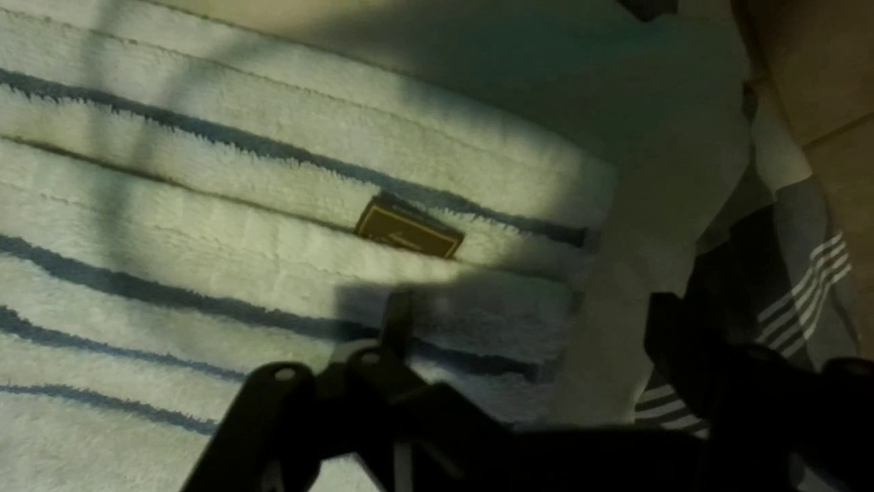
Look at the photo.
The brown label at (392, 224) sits 15.9 centimeters from the camera.
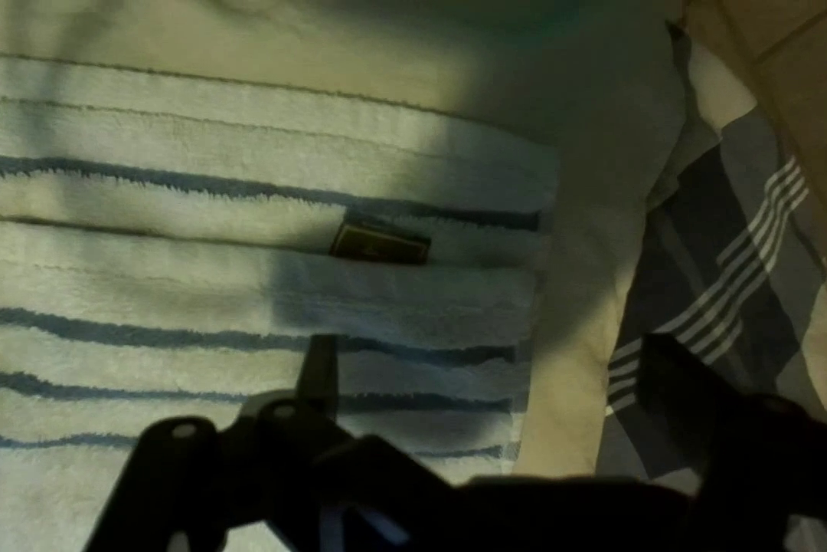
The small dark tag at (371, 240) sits 19.9 centimeters from the camera.
